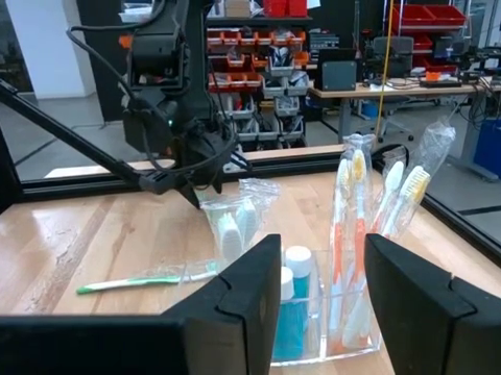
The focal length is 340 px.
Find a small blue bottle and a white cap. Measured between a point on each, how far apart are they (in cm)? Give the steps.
Small blue bottle: at (289, 339), depth ≈ 29.8 cm
White cap: at (299, 254), depth ≈ 30.5 cm
Gap across the image ≈ 7.4 cm
Depth gap = 30.5 − 29.8 = 0.7 cm
Total distance = √(gap across the image² + depth gap²) = √(7.4² + 0.7²) = 7.4 cm
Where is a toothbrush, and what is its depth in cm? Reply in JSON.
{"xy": [394, 180], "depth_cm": 32.9}
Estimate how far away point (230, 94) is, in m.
2.313
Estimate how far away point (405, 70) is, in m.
3.047
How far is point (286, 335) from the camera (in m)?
0.296
